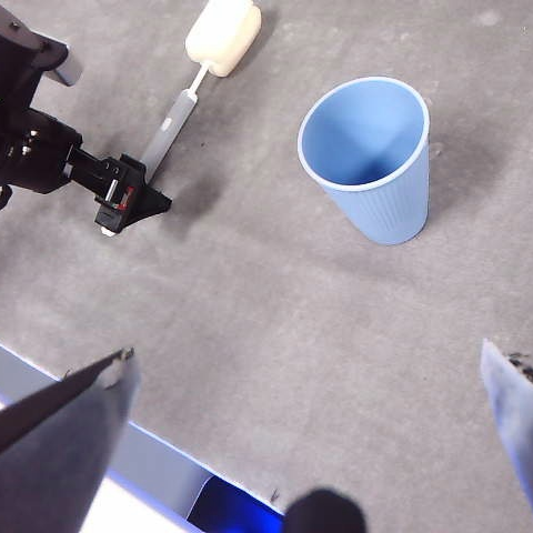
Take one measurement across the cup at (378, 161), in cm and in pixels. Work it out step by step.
Real size ≈ 7.8 cm
Opposite edges: (300, 161), (429, 161)
Size in the image = 429 − 300 = 129 px
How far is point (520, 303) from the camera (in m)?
0.34
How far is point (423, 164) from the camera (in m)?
0.30
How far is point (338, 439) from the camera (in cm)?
34.6
